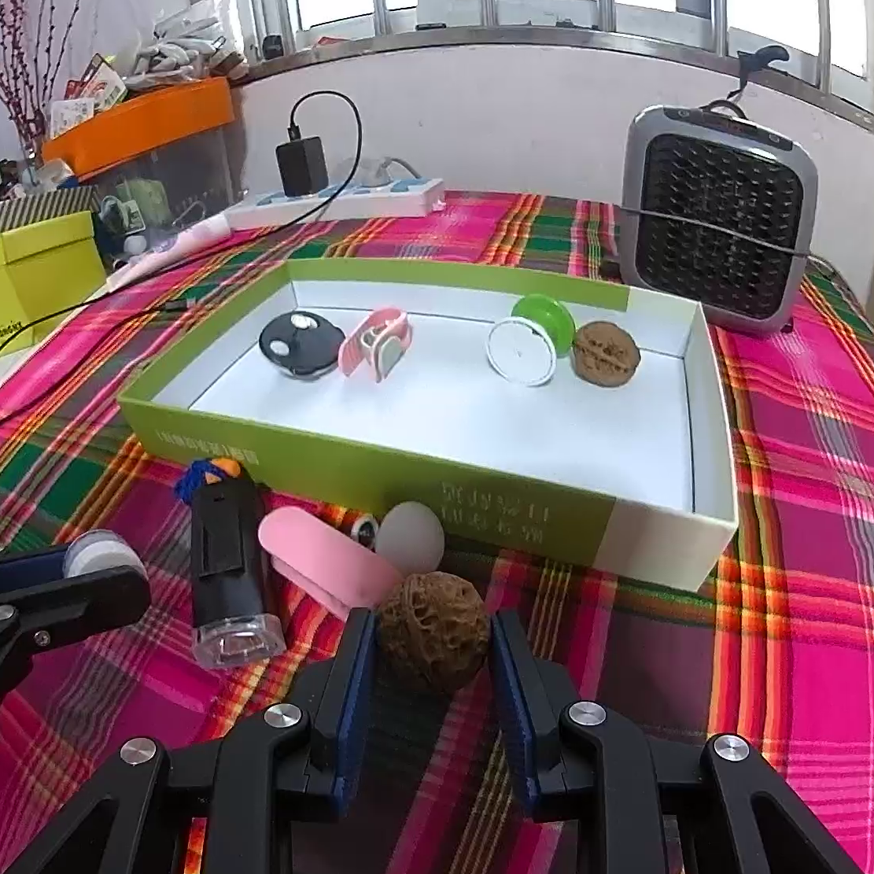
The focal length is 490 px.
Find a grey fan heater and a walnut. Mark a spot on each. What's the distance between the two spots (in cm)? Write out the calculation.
Grey fan heater: pixel (717, 216), depth ≈ 19.7 cm
Walnut: pixel (433, 628), depth ≈ 10.8 cm
Offset in the image plane ≈ 24.3 cm
Depth offset = 19.7 − 10.8 = 8.9 cm
Distance = √(offset in the image plane² + depth offset²) = √(24.3² + 8.9²) = 25.9 cm
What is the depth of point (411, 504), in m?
0.146
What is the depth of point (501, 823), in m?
0.103
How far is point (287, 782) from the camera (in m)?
0.066
